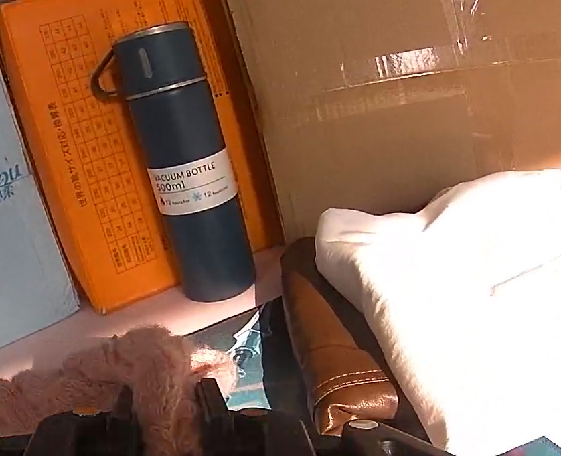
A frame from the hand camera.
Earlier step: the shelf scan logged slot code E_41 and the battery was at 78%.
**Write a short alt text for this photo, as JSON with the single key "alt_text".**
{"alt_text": "A dark blue bottle leaning against an orange box, beside a brown cardboard box and a white cloth"}

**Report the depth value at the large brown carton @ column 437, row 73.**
16.6 inches.

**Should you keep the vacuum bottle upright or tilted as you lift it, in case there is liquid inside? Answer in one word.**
Upright

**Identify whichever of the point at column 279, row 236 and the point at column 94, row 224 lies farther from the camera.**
The point at column 279, row 236.

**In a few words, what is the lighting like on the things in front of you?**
Bright light with strong shadows

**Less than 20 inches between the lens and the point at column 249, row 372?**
Yes.

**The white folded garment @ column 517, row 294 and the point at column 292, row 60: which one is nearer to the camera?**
The white folded garment @ column 517, row 294.

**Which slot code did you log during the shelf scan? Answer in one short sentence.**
The slot code logged was E_41.

